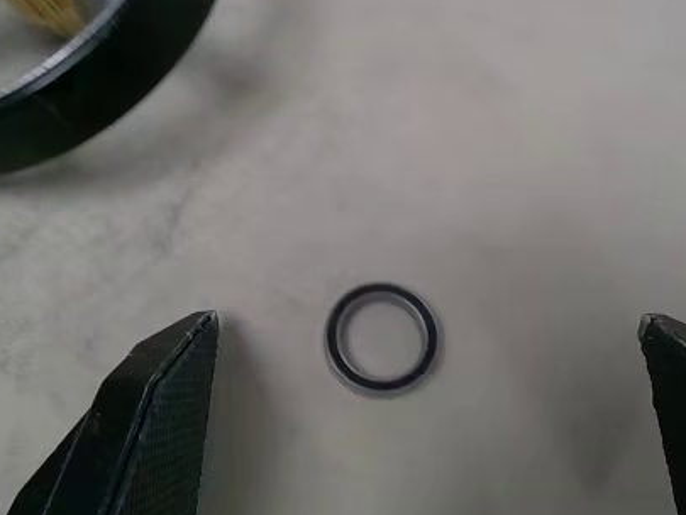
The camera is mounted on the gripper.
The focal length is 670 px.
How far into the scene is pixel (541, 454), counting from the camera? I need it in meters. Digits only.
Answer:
0.103
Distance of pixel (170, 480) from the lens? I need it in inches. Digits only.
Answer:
3.1
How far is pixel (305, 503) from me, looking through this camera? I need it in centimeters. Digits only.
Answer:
10.3
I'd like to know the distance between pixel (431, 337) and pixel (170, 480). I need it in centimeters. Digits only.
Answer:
4.8
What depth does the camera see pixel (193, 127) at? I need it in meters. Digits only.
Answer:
0.125
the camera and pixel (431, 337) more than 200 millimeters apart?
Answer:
Nope
